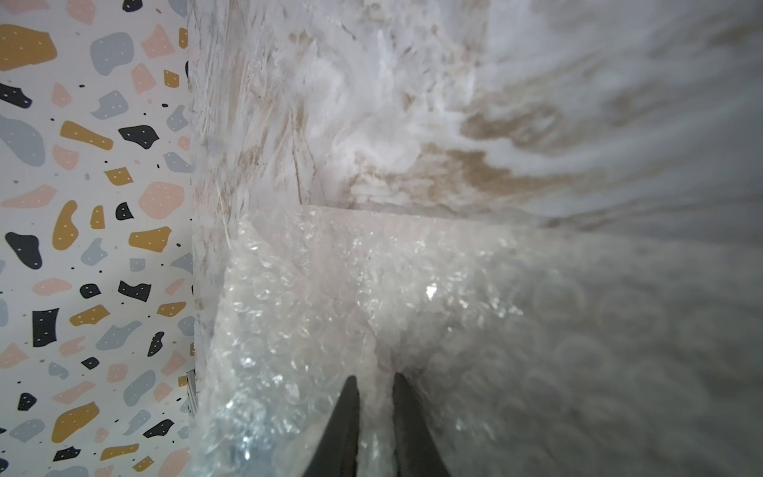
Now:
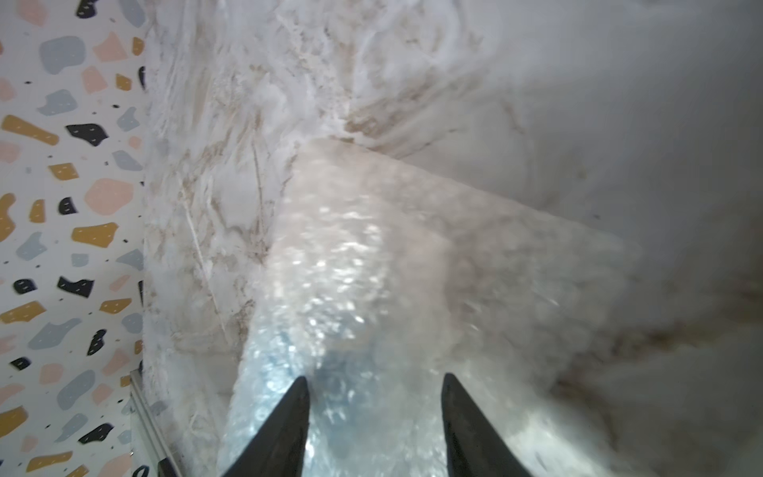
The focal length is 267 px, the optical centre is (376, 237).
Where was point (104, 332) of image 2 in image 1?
[162, 334]
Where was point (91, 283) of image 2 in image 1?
[148, 287]
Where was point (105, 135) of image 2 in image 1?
[156, 136]
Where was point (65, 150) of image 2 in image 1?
[119, 154]
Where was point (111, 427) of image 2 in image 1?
[171, 423]
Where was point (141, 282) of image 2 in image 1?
[192, 286]
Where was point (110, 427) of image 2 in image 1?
[170, 423]
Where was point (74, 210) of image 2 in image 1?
[130, 215]
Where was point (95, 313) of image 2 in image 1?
[153, 316]
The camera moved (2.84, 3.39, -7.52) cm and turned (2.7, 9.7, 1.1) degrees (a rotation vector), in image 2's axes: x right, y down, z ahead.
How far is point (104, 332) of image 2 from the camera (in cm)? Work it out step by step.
In image 1: (162, 334)
Lens distortion: small
Corrected for the turn = (162, 334) rotated by (-2.7, -9.7, -1.1) degrees = (72, 373)
Disparity in y = 373 − 332 = 41 px
Pixels from centre = 373 − 237 = 136 px
Depth = (focal length × move down − pixels from centre × move ahead) / disparity = (267 × 3.39 − 136 × (-7.52)) / 41 = (905.13 − (-1022.72)) / 41 = 1927.85 / 41 = 47.0 cm
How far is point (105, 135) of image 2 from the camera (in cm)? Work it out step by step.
In image 1: (156, 136)
Lens distortion: small
Corrected for the turn = (156, 136) rotated by (-2.7, -9.7, -1.1) degrees = (70, 139)
Disparity in x = 70 − 105 = -35 px
Pixels from centre = 70 − 376 = -306 px
Depth = (focal length × move right − pixels from centre × move ahead) / disparity = (267 × 2.84 − (-306) × (-7.52)) / (-35) = (758.28 − 2301.12) / (-35) = -1542.84 / (-35) = 44.1 cm
